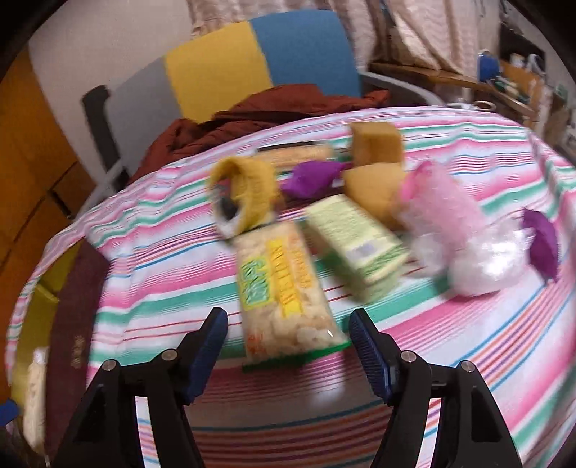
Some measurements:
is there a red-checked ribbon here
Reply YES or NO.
NO
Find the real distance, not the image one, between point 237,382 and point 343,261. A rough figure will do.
approximately 91 mm
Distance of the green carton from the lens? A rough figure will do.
approximately 118 mm
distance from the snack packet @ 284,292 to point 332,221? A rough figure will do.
approximately 51 mm
